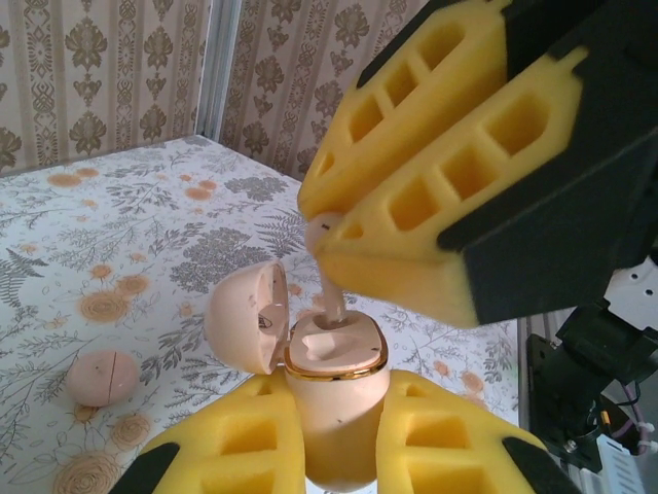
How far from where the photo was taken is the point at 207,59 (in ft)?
2.691

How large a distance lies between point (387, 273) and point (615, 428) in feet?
1.831

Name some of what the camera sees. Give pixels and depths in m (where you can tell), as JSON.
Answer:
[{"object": "earbud", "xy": [329, 301]}, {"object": "table", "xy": [62, 258], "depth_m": 0.434}, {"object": "charging case", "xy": [338, 355], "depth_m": 0.083}, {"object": "round pink puck", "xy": [104, 376], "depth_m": 0.316}]

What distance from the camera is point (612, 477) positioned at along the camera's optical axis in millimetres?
413

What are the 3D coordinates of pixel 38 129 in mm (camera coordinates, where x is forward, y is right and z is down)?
(579, -430, -173)

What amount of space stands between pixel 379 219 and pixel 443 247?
0.056ft

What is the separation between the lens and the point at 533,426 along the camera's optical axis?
0.431 m

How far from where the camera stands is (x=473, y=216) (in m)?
0.068

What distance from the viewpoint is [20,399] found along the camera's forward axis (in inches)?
11.83

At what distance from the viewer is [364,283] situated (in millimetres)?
94

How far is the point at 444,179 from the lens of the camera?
76mm

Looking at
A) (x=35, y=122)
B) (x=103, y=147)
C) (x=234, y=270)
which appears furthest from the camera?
(x=103, y=147)

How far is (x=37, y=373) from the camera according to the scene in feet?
1.056

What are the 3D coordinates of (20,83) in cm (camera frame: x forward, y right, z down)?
(53.0, -41.8, -21.9)

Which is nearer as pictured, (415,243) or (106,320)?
(415,243)

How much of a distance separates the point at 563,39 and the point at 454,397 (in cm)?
6.7

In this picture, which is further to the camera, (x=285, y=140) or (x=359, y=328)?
(x=285, y=140)
